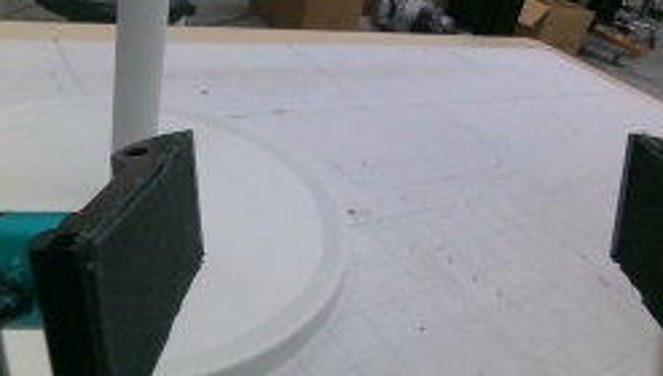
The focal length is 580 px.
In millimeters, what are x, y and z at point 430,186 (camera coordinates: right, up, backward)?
(64, 2, -372)

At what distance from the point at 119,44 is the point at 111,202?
0.172 meters

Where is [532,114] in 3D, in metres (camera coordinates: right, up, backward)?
(0.186, 0.069, -0.527)

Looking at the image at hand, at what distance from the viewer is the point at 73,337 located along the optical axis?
0.222ft

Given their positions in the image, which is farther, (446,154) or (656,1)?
(656,1)

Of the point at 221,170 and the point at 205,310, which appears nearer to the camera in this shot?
the point at 205,310

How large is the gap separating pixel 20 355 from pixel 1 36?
313mm

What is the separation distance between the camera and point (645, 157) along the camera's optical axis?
0.091 metres

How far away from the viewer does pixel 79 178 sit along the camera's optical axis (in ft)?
0.918

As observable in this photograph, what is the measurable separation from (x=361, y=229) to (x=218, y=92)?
0.169m

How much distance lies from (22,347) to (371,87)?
1.154 ft

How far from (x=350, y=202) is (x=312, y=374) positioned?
0.410ft

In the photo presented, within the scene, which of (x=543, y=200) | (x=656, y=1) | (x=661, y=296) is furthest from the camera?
(x=656, y=1)

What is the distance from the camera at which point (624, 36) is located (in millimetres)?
3725

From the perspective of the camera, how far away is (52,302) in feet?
0.219

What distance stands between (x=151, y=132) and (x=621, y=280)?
26.5 centimetres

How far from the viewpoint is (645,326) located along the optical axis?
0.299 metres

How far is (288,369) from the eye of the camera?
9.01 inches

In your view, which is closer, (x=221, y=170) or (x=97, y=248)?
(x=97, y=248)

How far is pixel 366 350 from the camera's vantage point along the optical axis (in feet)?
0.805

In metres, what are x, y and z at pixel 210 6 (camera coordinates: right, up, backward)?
(-0.539, 0.815, -2.561)

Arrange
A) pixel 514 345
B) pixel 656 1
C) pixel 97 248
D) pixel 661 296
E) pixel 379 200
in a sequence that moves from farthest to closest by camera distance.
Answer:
pixel 656 1 > pixel 379 200 > pixel 514 345 > pixel 661 296 > pixel 97 248

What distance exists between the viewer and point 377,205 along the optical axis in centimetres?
34.0
